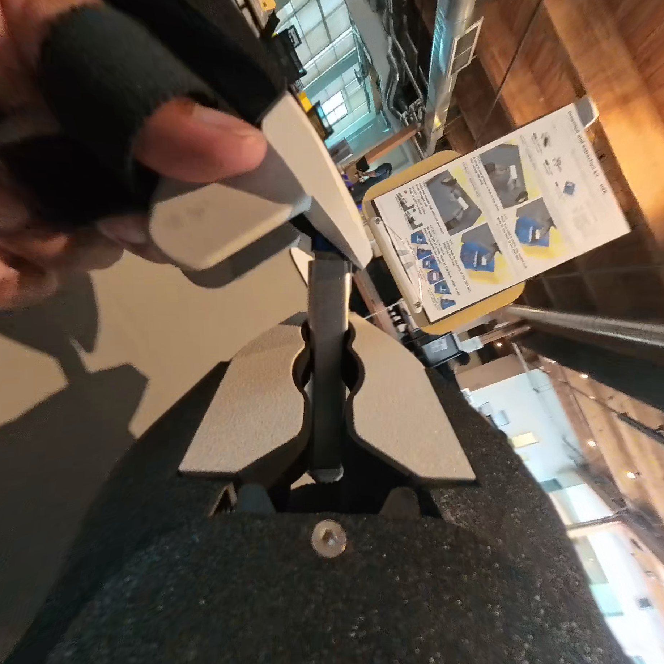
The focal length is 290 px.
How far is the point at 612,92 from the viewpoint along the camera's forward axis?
267.2 centimetres

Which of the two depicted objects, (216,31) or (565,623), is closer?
(565,623)

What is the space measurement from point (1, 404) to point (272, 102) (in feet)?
0.472

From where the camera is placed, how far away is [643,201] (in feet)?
8.925

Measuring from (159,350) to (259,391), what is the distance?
132mm

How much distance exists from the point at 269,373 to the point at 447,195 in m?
0.644

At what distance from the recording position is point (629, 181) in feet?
8.938

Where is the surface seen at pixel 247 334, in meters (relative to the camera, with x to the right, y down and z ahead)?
(-0.084, 0.003, 0.282)

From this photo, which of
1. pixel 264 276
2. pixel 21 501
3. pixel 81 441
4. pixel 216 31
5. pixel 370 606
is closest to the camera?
pixel 370 606

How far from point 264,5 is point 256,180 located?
6622mm

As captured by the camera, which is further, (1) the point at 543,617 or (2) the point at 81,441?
(2) the point at 81,441

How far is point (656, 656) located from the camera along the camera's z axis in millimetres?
4119

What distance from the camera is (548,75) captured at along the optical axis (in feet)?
11.714

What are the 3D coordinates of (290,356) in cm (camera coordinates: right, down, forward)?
(-1.5, 0.8, 9.8)

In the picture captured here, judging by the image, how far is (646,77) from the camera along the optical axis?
2580mm

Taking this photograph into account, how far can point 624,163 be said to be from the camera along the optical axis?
271.5cm

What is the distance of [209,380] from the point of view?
0.087 metres

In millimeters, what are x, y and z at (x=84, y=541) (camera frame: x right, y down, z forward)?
(-44, 37, 51)

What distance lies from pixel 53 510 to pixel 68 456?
0.020 meters

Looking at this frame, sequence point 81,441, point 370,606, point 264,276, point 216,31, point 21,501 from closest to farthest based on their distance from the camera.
point 370,606
point 216,31
point 21,501
point 81,441
point 264,276

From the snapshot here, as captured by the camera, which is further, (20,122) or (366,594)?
(20,122)

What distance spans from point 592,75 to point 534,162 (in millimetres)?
3440

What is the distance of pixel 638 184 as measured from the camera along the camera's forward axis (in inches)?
106.76
